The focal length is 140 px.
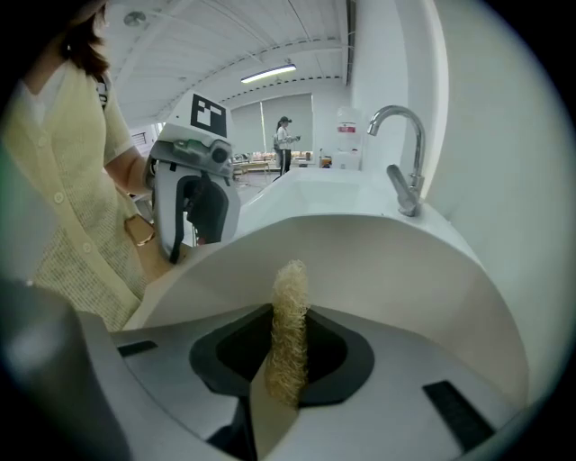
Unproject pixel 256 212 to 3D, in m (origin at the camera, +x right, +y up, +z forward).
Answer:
(-0.075, 0.063, 0.357)

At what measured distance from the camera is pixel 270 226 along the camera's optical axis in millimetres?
140

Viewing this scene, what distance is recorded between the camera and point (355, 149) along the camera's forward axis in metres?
1.218

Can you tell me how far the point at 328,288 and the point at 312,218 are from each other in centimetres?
8.4

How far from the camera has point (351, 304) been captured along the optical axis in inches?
5.56

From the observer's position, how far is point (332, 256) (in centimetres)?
15.8

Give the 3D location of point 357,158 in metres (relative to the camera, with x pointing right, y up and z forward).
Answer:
(0.788, 0.833, 1.246)

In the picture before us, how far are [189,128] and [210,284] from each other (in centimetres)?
15.1

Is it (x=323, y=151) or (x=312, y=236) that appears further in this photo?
(x=323, y=151)

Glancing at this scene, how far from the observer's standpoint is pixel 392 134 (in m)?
0.464

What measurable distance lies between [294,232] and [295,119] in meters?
4.500

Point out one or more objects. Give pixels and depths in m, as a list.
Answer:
- loofah scrubber (289, 315): 0.092 m

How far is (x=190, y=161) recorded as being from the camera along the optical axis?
119mm

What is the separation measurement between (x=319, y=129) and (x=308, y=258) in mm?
4112

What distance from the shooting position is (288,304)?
0.096 metres

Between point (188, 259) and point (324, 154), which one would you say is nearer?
point (188, 259)

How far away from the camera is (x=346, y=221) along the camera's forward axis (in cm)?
15.0

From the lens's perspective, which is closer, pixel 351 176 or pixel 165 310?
pixel 165 310
